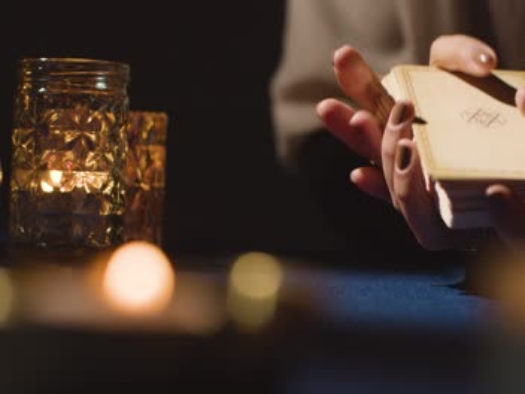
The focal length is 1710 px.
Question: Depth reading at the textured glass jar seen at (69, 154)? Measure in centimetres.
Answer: roughly 96.3 centimeters

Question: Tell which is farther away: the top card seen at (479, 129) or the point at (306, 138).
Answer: the point at (306, 138)

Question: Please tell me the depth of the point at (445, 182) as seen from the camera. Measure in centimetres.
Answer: roughly 82.7 centimeters

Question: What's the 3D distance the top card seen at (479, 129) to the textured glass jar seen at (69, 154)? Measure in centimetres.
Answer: roughly 24.1 centimeters

